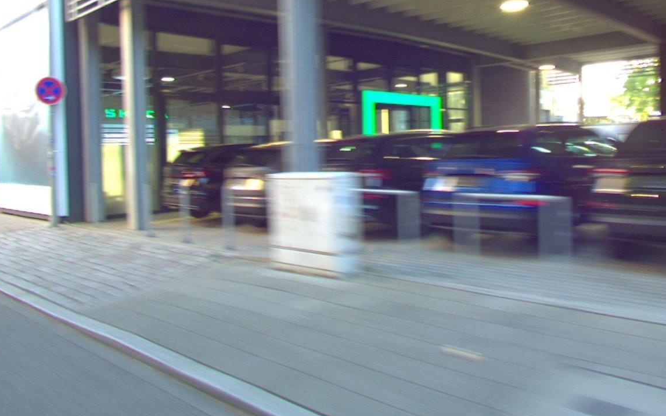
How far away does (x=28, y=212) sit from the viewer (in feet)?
48.7

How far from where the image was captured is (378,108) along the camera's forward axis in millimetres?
20145

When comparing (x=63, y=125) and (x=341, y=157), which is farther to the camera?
(x=63, y=125)

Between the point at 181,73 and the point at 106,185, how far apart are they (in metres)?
15.6

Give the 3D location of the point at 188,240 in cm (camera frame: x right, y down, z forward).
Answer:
(-231, 49, 978)

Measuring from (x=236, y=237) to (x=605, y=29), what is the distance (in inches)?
603

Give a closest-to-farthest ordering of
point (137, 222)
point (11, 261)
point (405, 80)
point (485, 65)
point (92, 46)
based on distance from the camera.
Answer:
1. point (11, 261)
2. point (137, 222)
3. point (92, 46)
4. point (485, 65)
5. point (405, 80)

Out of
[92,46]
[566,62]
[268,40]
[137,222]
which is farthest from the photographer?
[566,62]

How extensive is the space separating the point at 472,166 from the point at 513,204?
0.67 meters

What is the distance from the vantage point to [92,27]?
1329 centimetres

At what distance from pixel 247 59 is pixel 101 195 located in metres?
12.0

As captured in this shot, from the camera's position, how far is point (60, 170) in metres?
13.5

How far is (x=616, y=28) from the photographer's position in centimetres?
1845

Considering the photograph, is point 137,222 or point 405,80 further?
point 405,80

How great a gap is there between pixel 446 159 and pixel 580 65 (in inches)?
837

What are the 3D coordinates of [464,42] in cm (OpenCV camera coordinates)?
(451, -550, 1910)

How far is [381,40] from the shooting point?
64.8ft

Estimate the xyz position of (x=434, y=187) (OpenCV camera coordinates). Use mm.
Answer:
(1304, -254, 7358)

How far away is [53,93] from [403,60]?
39.4ft

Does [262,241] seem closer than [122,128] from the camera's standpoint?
Yes

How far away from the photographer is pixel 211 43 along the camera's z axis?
18555 millimetres

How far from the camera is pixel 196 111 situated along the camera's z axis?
4720cm

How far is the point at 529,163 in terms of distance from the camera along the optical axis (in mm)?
6601
